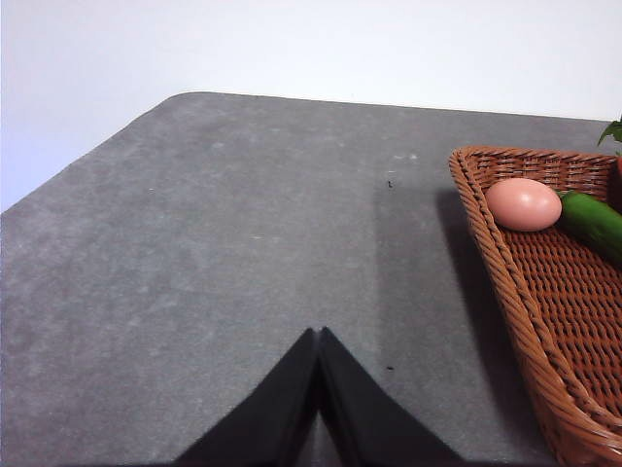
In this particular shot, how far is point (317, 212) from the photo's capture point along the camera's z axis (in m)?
0.418

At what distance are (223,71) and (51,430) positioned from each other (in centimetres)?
59.3

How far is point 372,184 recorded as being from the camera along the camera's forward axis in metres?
0.472

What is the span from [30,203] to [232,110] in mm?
334

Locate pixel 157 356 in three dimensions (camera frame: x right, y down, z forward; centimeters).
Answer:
(-9.7, 7.4, 26.7)

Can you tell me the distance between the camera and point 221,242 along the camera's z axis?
1.213 feet

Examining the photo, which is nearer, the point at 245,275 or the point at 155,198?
the point at 245,275

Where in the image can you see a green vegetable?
[593, 221]

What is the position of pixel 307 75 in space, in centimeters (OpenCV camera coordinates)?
(-1.7, -24.7, 68.9)

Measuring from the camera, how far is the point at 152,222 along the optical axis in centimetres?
39.2

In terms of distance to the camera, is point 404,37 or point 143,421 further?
point 404,37

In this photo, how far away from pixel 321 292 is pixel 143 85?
1.867 ft

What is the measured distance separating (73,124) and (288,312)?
666 mm

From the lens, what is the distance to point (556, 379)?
183 mm

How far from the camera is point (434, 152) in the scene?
0.553m

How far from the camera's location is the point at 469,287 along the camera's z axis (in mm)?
332

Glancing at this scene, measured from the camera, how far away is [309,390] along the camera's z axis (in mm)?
100

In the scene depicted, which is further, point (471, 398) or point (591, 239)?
point (591, 239)
